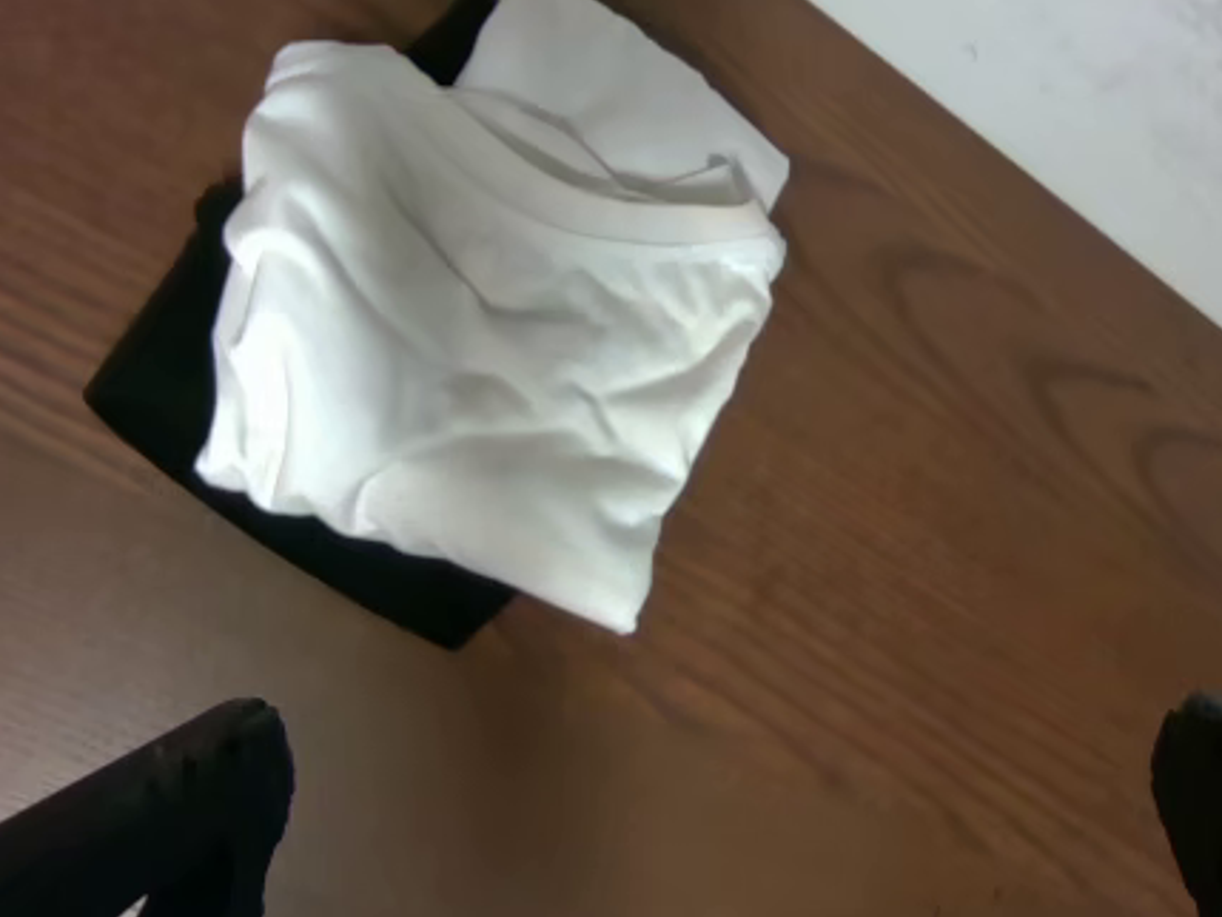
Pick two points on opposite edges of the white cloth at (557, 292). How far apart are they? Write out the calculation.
Actual size ~ 18.1 cm
Edges: (247, 185), (745, 357)
Size in pixels = sqrt((745 - 247)**2 + (357 - 185)**2) = 527 px
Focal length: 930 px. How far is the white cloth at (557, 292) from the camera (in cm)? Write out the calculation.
Distance = focal length * actual size / size in pixels = 930 * 18.1 / 527 = 31.9 cm
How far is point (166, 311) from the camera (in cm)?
32.4
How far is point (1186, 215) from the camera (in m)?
0.515
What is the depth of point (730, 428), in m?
0.439
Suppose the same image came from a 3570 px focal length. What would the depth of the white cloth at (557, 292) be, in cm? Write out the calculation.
Distance = focal length * actual size / size in pixels = 3570 * 18.1 / 527 = 122.6 cm
